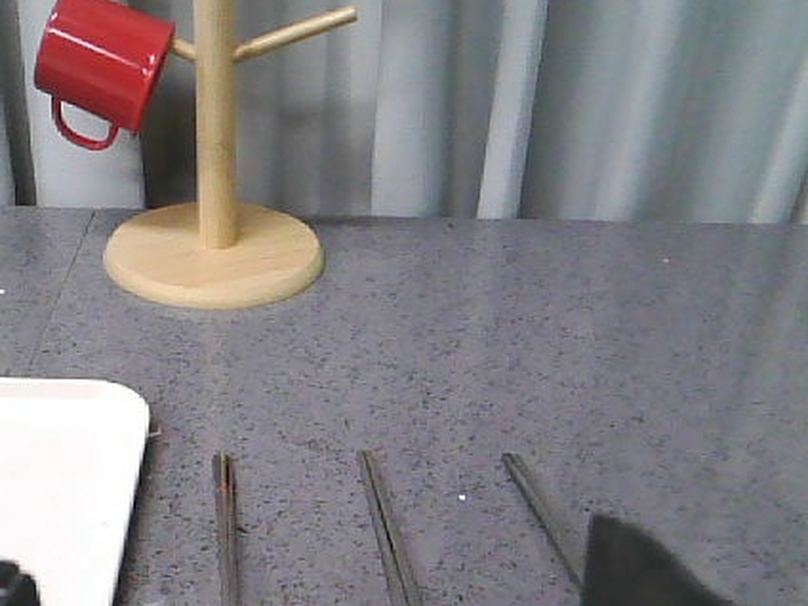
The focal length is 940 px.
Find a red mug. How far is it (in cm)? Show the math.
Position in the image: (103, 52)
Edges: (38, 51), (151, 92)
Size in pixels = sqrt((151 - 38)^2 + (92 - 51)^2) = 120 px
Physical size ≈ 6.8 cm
Distance from the camera = focal length * physical size / size in pixels = 940 * 6.8 / 120 = 53.3 cm
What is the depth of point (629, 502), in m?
0.446
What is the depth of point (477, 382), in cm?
53.0
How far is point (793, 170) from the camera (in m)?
0.715
